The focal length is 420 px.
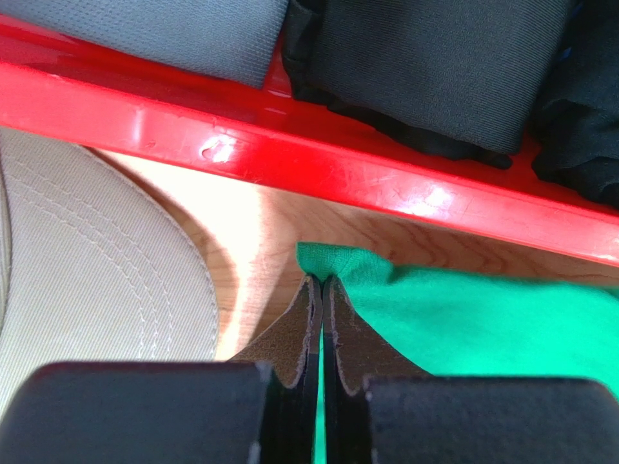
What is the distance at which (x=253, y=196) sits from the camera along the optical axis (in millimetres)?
180

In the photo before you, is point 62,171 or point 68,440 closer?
point 68,440

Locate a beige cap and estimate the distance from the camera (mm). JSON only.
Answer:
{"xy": [22, 261], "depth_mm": 157}

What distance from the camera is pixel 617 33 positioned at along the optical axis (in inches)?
4.47

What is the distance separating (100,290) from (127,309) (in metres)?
0.012

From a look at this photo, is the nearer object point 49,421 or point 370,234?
point 49,421

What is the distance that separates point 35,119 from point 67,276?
85 mm

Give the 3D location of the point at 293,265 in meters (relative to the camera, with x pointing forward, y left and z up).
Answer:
(0.191, 0.007, -0.015)

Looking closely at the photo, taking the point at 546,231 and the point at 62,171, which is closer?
the point at 546,231

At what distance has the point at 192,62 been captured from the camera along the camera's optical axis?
0.125 metres

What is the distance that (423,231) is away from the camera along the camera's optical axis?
0.622 feet

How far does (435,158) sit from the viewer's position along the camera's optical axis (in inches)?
5.01

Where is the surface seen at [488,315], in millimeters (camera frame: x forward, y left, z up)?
(192, -84, -39)

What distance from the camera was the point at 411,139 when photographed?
0.131m

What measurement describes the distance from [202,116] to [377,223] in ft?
0.358

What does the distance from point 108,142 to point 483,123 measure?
0.326 feet

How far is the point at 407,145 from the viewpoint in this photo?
0.134m

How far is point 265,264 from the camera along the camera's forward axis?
19.0 cm
